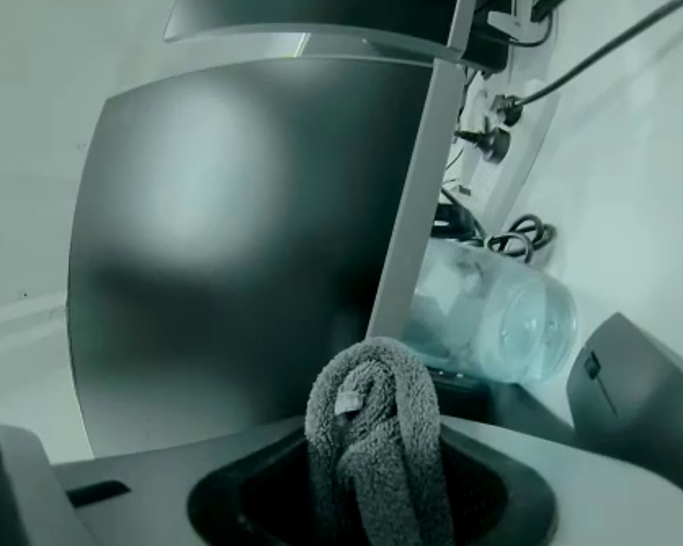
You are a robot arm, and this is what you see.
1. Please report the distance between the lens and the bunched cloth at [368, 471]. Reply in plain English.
6.3 cm or so.
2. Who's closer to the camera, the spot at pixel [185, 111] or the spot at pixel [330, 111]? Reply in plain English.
The spot at pixel [330, 111] is in front.
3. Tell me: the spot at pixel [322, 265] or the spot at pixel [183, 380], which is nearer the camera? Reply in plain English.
That's the spot at pixel [322, 265].
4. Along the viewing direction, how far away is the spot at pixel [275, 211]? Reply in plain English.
12.3 cm, roughly.
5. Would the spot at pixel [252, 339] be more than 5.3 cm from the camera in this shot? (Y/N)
Y
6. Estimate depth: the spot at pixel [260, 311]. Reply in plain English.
Its depth is about 12.6 cm.
